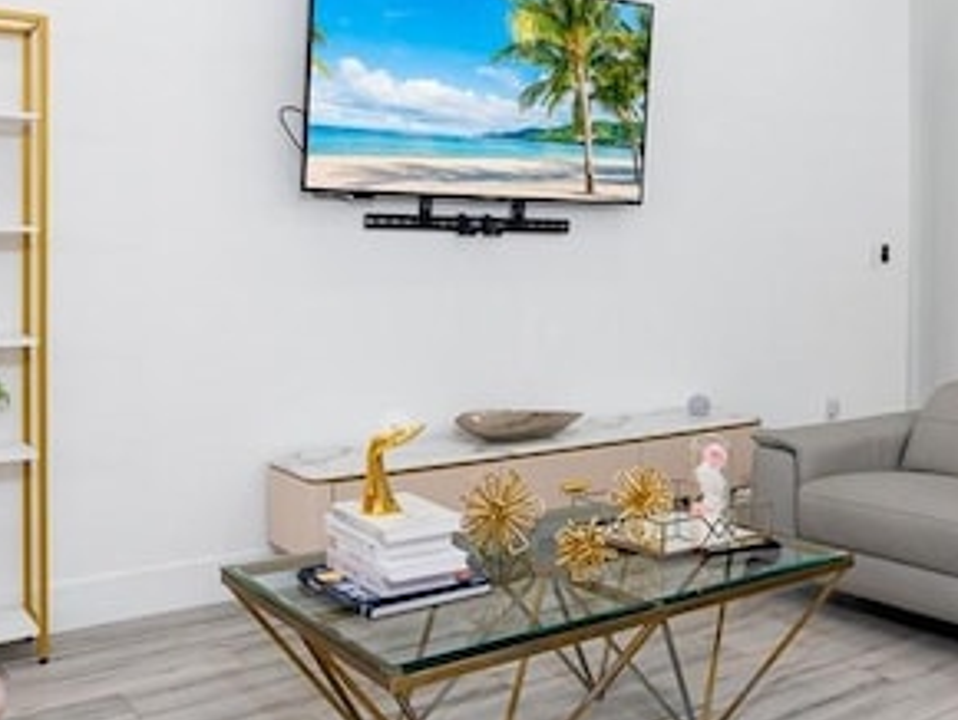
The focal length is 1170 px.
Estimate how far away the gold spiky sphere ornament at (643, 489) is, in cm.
288.9
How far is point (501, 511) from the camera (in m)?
2.711
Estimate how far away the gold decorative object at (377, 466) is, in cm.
259.8
